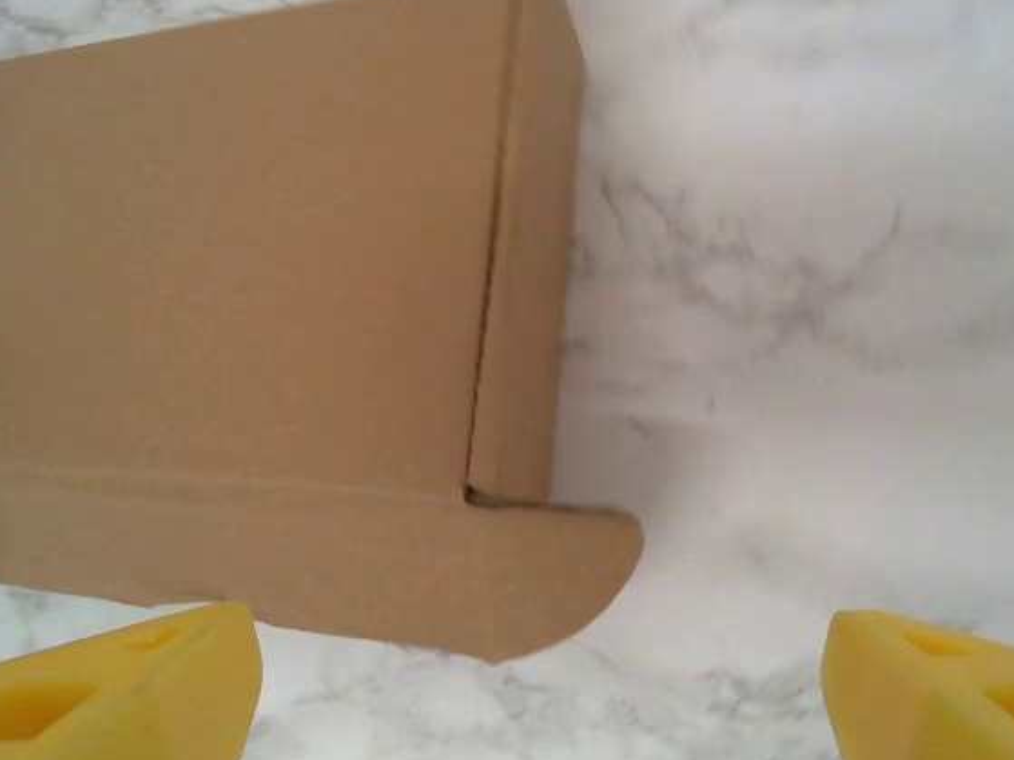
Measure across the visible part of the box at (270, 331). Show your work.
Physical size ≈ 20.4 cm
Edge pixels: (231, 21), (308, 627)
Size in the image = √((308 - 231)² + (627 - 21)²) = 611 px
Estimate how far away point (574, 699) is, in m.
0.211
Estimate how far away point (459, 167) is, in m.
0.201
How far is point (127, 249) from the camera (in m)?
0.239
